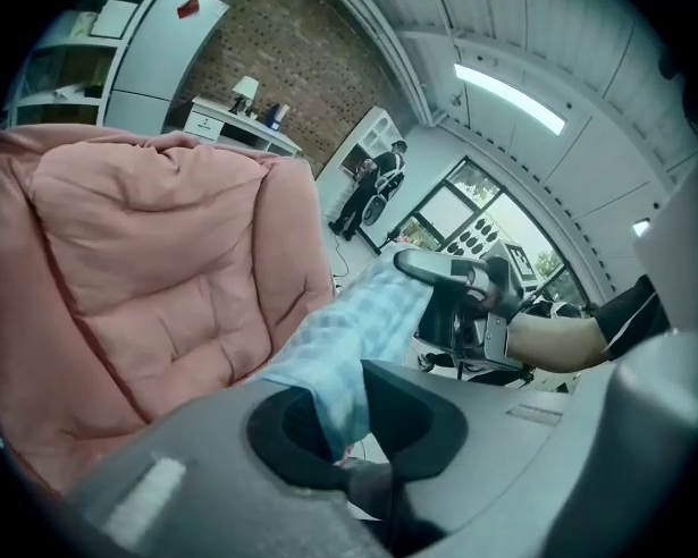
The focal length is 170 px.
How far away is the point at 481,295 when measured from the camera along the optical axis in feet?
0.473

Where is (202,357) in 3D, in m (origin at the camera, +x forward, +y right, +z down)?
(0.258, -0.291, 0.158)

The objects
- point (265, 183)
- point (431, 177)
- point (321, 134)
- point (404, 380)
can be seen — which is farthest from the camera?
point (431, 177)

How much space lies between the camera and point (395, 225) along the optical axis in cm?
319.9

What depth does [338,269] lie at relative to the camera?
195.3cm

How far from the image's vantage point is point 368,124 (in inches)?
79.27

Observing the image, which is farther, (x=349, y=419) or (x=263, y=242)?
(x=263, y=242)

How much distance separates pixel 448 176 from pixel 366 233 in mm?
1996

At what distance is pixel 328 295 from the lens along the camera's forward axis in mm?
421

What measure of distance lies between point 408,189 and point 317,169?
1735 millimetres

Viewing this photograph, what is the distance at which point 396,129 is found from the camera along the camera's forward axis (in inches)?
88.33

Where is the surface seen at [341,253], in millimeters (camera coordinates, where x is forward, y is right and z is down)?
(2258, -106, -343)

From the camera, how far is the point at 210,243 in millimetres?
217

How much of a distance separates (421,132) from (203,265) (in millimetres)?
4130

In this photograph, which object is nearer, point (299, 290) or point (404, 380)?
point (404, 380)

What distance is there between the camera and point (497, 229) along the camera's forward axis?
7.869 feet

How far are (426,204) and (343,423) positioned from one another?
3.582m

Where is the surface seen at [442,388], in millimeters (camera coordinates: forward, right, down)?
(66, 43, 51)

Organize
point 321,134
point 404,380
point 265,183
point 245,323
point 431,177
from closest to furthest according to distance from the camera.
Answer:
1. point 404,380
2. point 265,183
3. point 245,323
4. point 321,134
5. point 431,177

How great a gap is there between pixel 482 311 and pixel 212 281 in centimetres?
39.5

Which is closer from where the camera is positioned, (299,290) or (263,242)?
(263,242)

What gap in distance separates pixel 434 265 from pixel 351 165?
3.047m

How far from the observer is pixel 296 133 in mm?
1817
